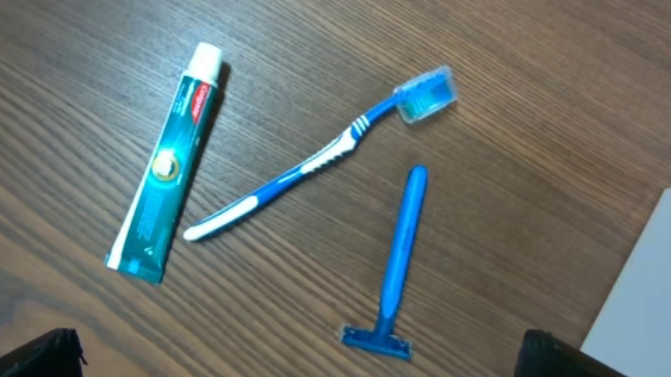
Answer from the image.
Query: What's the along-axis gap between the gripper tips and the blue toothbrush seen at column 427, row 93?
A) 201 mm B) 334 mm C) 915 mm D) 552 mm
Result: A) 201 mm
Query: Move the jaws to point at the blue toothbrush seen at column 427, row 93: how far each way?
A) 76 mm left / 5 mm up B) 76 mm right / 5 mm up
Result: B) 76 mm right / 5 mm up
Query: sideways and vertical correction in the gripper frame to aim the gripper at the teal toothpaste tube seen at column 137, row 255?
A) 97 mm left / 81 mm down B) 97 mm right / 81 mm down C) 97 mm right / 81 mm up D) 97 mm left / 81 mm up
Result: A) 97 mm left / 81 mm down
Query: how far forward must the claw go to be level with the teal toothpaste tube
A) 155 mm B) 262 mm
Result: A) 155 mm
